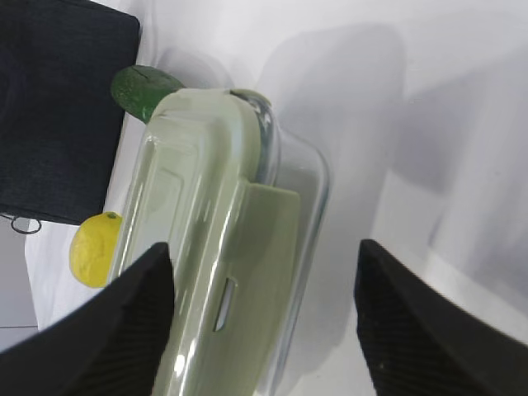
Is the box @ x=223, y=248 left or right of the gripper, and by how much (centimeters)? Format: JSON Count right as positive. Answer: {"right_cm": -1.3}
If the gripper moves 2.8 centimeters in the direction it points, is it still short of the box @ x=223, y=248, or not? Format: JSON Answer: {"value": false}
